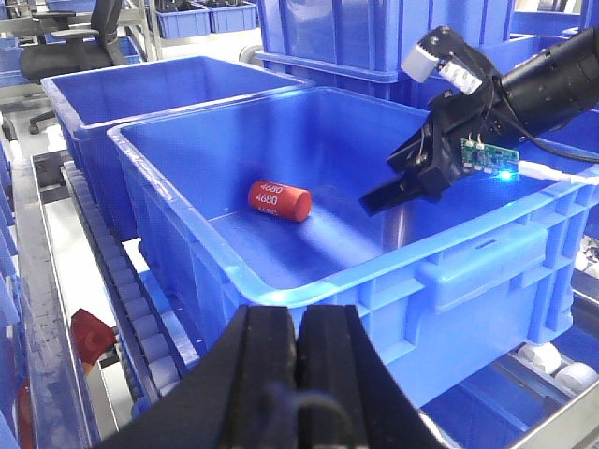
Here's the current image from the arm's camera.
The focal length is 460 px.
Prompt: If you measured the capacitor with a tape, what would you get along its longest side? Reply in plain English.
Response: About 9.4 cm, I think.

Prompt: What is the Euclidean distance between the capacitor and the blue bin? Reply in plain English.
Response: I get 36.4 cm.

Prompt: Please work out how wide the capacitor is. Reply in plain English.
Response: 4.4 cm or so.

